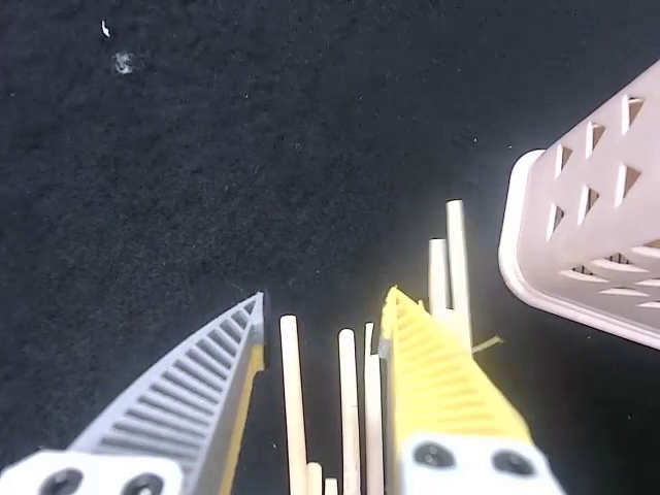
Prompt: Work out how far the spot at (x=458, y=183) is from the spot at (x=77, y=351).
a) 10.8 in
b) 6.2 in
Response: b) 6.2 in

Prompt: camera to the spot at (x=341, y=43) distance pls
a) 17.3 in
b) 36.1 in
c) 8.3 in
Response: c) 8.3 in

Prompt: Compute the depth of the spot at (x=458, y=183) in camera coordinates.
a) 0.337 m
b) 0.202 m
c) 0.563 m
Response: b) 0.202 m

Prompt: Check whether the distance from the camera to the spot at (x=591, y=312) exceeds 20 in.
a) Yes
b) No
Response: b) No

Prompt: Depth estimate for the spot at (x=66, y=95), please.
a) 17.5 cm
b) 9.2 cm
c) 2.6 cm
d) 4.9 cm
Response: a) 17.5 cm

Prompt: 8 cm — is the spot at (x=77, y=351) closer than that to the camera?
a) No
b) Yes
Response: a) No

